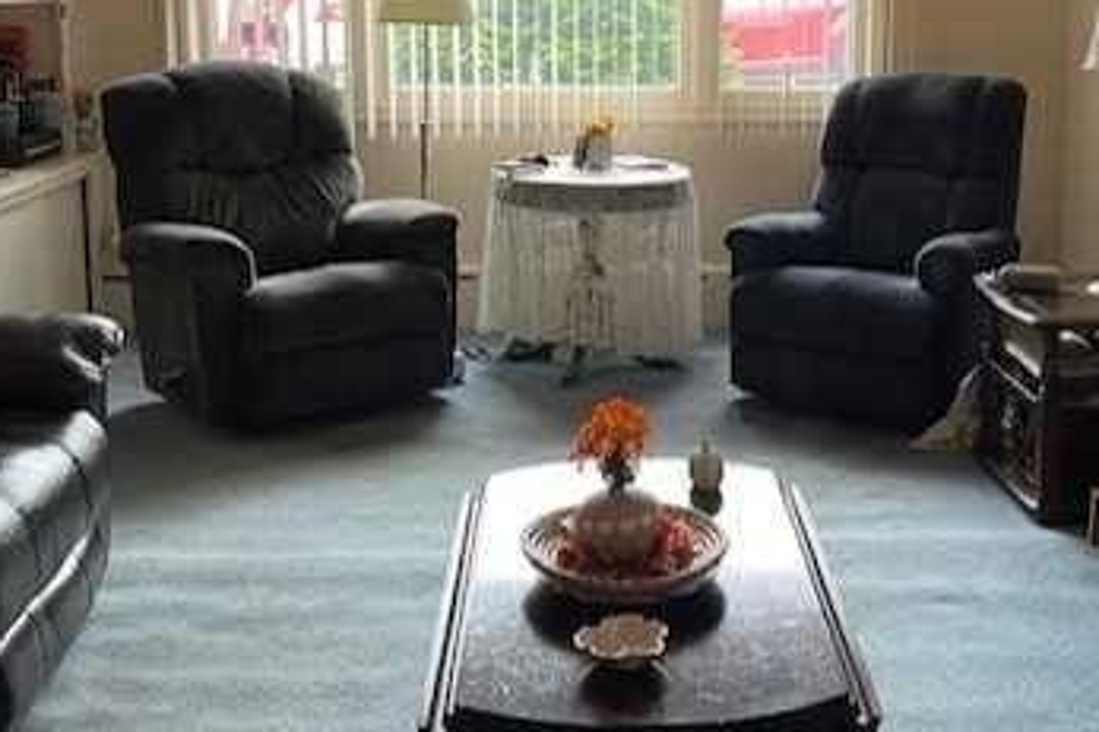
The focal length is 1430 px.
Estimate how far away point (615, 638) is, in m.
2.002
